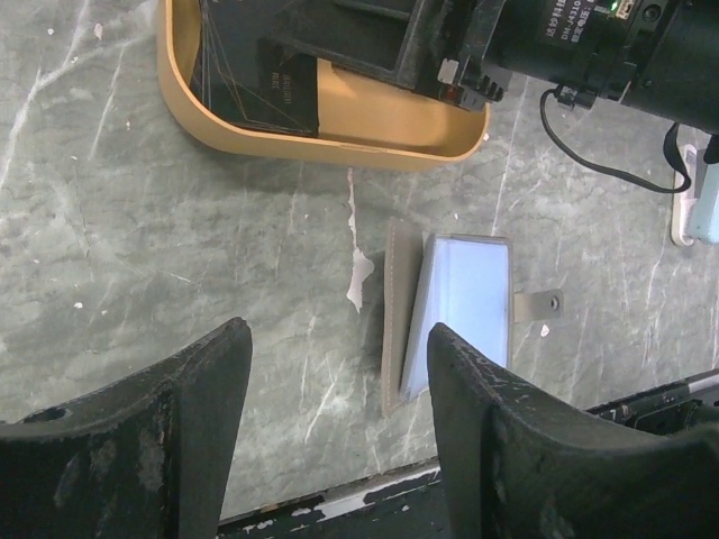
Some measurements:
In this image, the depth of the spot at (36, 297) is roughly 8 inches.
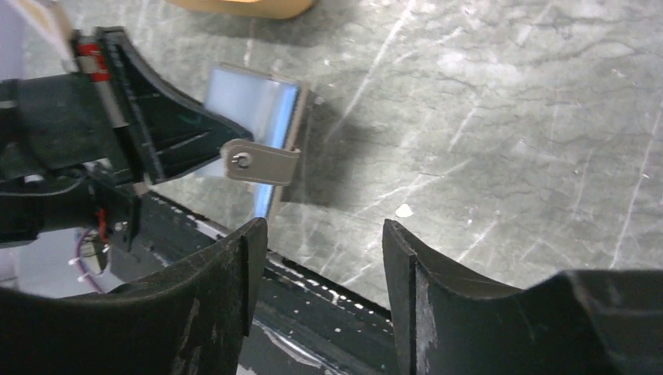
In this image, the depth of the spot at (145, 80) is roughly 8 inches.
